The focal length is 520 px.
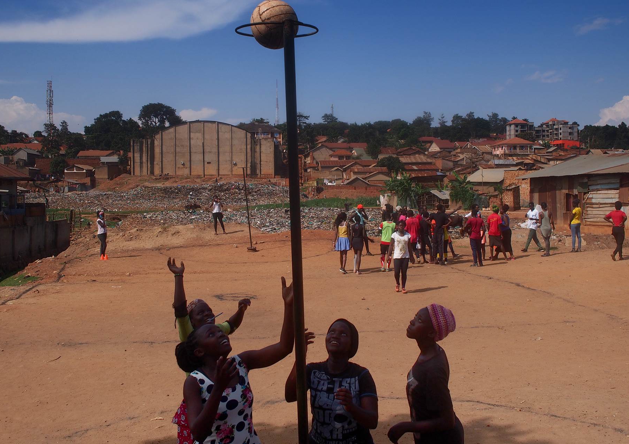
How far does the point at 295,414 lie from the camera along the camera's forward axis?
548 centimetres

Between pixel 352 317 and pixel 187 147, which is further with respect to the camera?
pixel 187 147

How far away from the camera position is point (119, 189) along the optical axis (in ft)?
205

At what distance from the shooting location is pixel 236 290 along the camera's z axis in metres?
12.7

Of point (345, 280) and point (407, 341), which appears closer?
point (407, 341)

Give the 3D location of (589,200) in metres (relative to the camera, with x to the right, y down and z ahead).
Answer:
(10.73, -0.86, 20.33)

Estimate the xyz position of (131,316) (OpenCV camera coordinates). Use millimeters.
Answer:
(-3566, 1839, 10148)

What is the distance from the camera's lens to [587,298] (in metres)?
10.3

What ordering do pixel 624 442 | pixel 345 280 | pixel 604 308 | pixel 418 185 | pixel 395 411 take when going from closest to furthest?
pixel 624 442 < pixel 395 411 < pixel 604 308 < pixel 345 280 < pixel 418 185

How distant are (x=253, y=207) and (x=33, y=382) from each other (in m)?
31.2

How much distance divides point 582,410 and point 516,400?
25.1 inches

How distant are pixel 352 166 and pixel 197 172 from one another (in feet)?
68.2

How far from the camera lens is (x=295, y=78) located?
2.88 m

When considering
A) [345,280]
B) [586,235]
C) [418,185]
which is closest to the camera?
[345,280]

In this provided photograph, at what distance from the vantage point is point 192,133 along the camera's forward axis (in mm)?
69820

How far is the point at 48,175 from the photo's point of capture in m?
73.7

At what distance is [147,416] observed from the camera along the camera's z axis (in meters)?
5.72

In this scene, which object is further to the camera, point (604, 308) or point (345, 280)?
point (345, 280)

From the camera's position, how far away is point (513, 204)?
33.3 metres

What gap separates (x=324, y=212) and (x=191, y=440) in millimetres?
29048

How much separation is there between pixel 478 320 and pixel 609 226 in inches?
520

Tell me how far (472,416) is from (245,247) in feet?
51.2

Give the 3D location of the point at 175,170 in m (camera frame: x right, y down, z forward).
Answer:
(-18.79, -6.90, 70.17)
